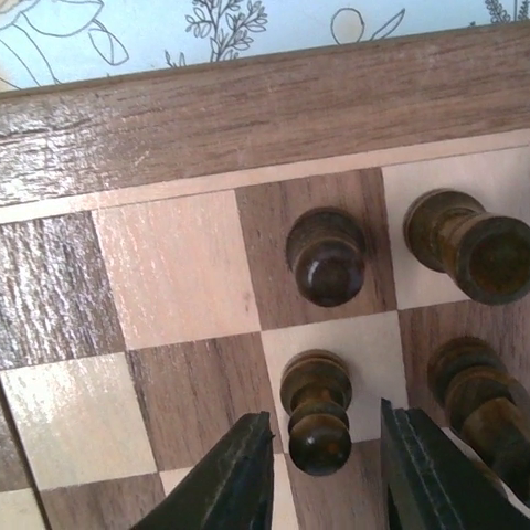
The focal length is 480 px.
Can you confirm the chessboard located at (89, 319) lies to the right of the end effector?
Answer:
no
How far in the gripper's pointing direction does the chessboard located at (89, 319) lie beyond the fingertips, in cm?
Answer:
around 1.3 centimetres
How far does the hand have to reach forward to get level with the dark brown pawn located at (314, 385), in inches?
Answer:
around 0.2 inches
